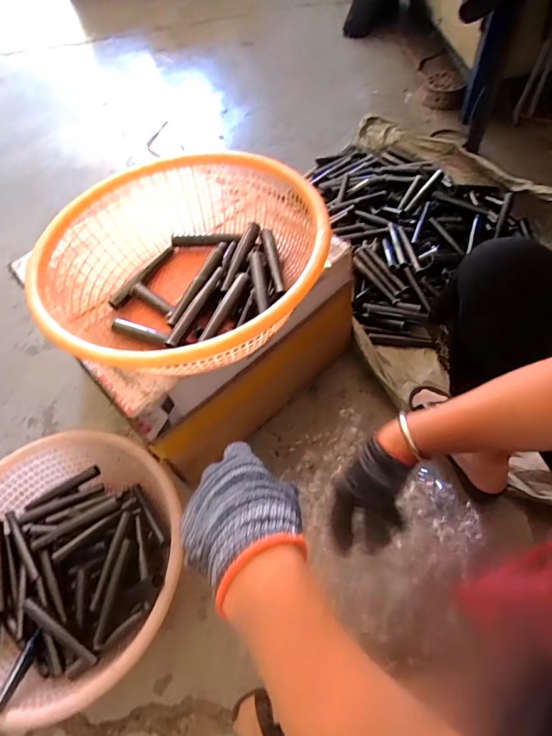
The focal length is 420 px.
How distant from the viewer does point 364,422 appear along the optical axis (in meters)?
0.886

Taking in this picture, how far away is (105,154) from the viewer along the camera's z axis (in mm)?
1452

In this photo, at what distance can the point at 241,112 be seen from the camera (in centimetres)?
149.5

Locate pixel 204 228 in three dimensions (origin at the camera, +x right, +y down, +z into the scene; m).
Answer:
(-0.127, -0.251, 0.750)

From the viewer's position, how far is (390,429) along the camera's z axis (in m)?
0.446

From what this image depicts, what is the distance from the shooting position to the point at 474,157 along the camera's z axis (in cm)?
113.4

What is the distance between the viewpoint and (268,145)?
4.781 feet

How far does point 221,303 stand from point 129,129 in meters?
1.268

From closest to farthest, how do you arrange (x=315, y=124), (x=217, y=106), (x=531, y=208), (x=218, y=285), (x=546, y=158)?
(x=218, y=285) → (x=531, y=208) → (x=546, y=158) → (x=315, y=124) → (x=217, y=106)

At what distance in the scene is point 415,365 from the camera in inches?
34.88

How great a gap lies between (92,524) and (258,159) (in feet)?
2.165

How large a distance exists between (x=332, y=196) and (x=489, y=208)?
400 millimetres

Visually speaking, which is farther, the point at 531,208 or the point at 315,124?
the point at 315,124

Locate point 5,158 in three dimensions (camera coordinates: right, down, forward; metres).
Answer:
(-0.916, -0.711, 1.417)

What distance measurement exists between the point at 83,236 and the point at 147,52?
168.8cm

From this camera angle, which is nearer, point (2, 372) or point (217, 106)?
point (2, 372)

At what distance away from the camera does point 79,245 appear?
0.663 m

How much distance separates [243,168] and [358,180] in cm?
59.1

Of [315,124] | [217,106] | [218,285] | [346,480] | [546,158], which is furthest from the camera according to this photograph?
[217,106]

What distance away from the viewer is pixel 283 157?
4.924 ft

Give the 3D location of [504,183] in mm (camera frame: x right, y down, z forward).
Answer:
(567, -458, 1041)

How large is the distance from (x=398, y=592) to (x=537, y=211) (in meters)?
0.898

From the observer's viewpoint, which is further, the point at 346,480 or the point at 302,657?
the point at 346,480
